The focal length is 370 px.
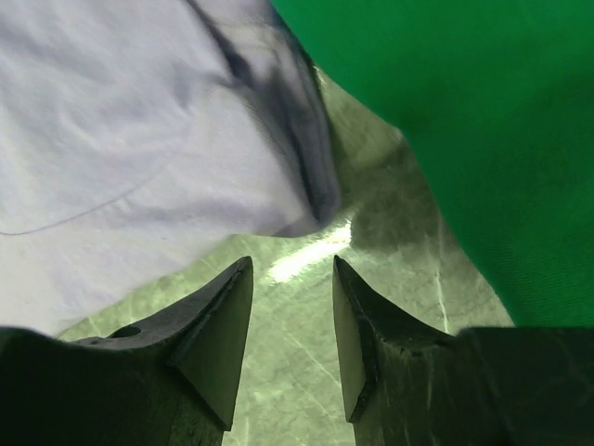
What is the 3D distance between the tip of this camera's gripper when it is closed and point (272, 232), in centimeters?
2.0

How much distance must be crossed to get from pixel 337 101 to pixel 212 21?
0.177ft

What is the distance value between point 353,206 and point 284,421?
0.16m

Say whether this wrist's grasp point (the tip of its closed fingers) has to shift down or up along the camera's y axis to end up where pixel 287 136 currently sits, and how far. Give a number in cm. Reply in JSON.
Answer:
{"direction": "up", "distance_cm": 5.1}

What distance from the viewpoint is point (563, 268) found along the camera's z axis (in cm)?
7.3

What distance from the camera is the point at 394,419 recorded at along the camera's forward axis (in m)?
0.06

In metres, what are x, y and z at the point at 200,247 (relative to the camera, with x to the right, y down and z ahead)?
(-0.051, 0.013, 0.179)

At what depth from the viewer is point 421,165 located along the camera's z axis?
9.6 centimetres

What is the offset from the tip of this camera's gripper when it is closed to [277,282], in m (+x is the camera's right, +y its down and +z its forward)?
(-0.008, 0.012, 0.033)

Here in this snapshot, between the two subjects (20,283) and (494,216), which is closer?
(494,216)

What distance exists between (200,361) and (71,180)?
0.495 feet

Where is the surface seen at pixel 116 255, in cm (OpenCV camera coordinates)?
(-10.2, 1.8, 19.7)

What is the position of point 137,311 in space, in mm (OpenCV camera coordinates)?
(-105, 57, 229)

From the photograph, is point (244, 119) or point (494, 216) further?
point (244, 119)

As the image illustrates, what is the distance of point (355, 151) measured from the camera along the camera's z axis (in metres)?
0.14

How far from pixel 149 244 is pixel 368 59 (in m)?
0.15

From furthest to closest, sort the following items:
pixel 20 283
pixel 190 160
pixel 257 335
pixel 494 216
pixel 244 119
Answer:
pixel 20 283
pixel 257 335
pixel 190 160
pixel 244 119
pixel 494 216

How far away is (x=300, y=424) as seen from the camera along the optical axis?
0.23 m

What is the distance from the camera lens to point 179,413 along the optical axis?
0.224 ft

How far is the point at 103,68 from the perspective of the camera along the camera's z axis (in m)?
0.15

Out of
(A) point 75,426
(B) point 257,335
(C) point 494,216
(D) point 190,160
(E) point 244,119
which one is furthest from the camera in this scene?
(B) point 257,335

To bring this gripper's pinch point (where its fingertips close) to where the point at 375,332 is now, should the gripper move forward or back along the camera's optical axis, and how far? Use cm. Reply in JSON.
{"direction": "back", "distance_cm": 7.5}

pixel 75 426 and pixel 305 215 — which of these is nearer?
pixel 75 426

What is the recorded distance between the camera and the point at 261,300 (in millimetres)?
191

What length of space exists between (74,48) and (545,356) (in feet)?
0.62

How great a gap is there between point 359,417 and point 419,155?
64mm

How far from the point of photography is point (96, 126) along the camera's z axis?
0.544 ft
